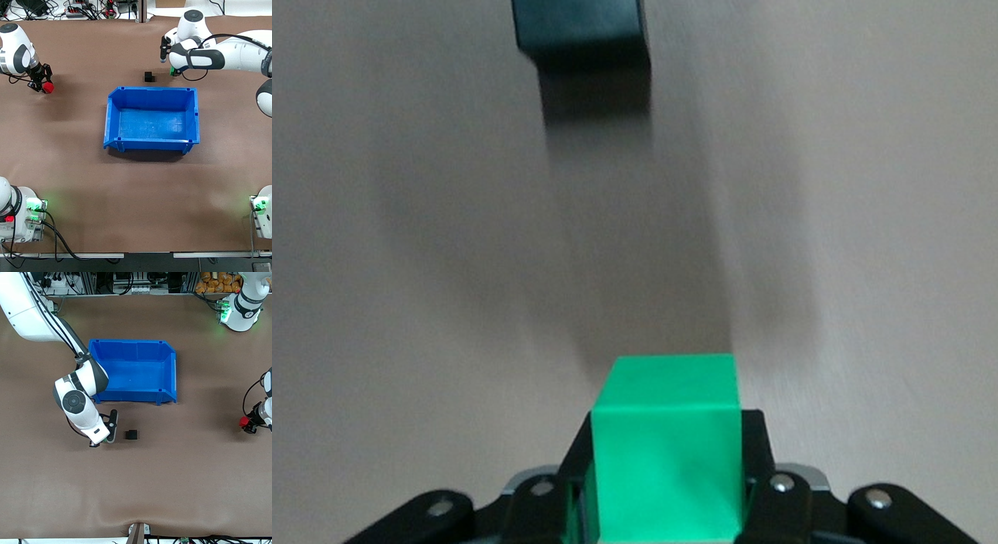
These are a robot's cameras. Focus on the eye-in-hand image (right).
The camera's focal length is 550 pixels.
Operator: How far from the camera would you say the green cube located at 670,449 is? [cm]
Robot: 12.0 centimeters or so.
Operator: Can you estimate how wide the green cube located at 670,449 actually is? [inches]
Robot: Best guess: 1.3 inches.
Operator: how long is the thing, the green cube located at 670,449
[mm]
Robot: It's about 49 millimeters long.
